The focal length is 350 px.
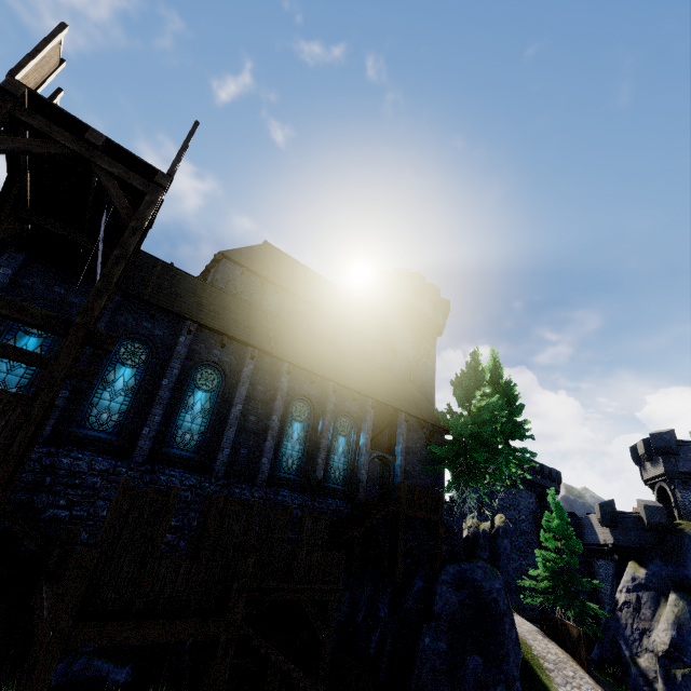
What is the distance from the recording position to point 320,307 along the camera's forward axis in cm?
2416

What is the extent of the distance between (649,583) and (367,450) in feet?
77.6

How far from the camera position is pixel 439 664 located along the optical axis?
1513 centimetres

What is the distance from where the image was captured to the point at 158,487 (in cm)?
1243

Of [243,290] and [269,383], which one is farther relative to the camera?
[243,290]

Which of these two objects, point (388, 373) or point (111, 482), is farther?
point (388, 373)

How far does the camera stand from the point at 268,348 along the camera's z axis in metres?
17.2

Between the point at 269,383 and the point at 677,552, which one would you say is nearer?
the point at 269,383

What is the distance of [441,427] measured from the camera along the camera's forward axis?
80.0ft

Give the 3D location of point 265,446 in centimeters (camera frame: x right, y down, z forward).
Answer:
(-366, 459, 1572)

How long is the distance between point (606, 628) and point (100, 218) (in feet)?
136

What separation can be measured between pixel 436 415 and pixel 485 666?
12.4 m

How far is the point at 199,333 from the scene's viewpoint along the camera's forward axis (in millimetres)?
15492

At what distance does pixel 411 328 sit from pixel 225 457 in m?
21.1

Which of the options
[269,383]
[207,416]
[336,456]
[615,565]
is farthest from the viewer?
[615,565]

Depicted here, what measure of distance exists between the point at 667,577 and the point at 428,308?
85.5 ft

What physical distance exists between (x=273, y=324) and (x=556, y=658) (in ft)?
87.9

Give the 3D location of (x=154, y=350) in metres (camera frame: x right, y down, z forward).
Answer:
(-7.78, 0.20, 14.11)

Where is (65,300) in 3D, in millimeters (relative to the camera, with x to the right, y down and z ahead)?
(-10219, -1634, 12602)

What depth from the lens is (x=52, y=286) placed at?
12.5 metres

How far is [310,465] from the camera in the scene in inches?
685

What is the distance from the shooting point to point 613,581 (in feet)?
93.0

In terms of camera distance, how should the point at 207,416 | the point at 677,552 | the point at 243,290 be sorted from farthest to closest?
the point at 677,552 > the point at 243,290 > the point at 207,416
